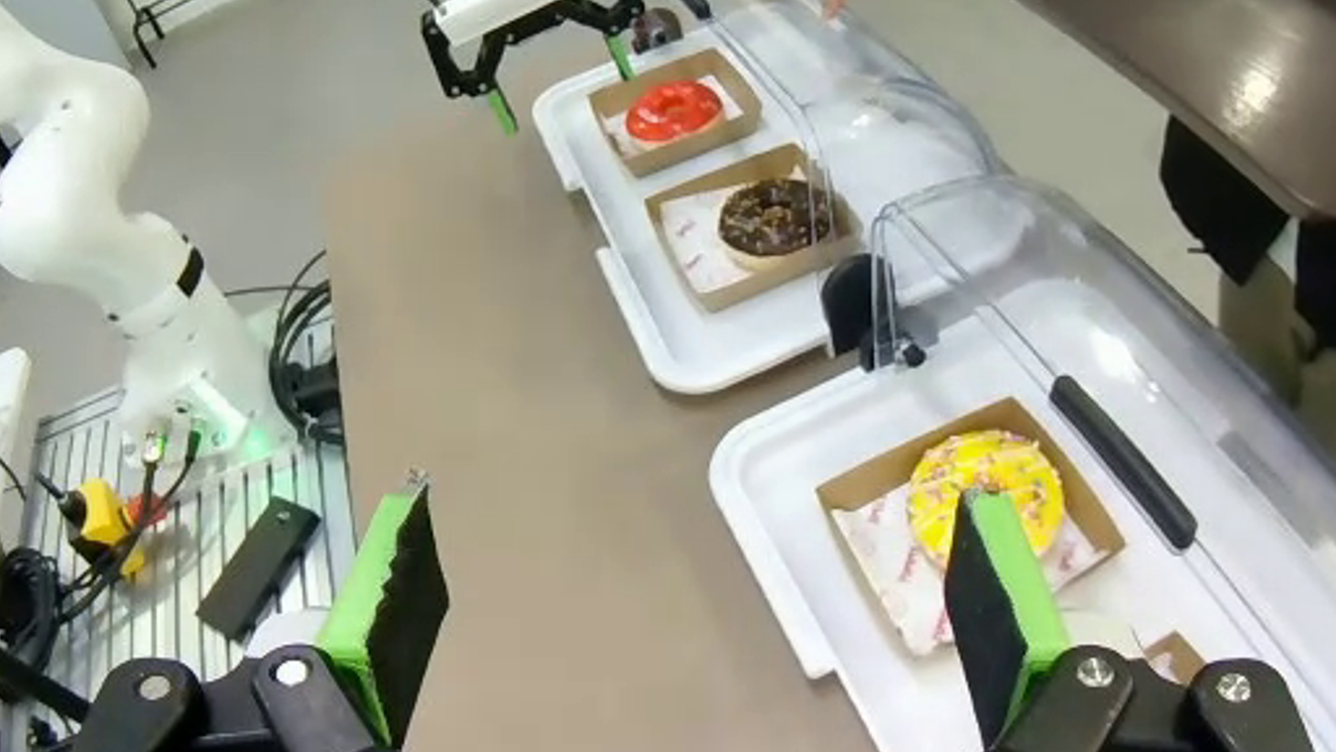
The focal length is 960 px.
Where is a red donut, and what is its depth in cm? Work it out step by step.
Location: (671, 110)
Edges: (626, 126), (715, 96)
Apparent size = √((715 − 626)² + (126 − 96)²) = 94 px
Actual size ≈ 8.7 cm
Distance from the camera = focal length × actual size ÷ apparent size = 960 × 8.7 ÷ 94 = 88.9 cm
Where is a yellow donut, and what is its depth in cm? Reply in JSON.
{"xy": [1005, 463], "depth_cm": 53.0}
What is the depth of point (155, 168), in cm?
281.9
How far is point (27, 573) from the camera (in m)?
0.818
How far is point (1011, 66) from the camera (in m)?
2.253
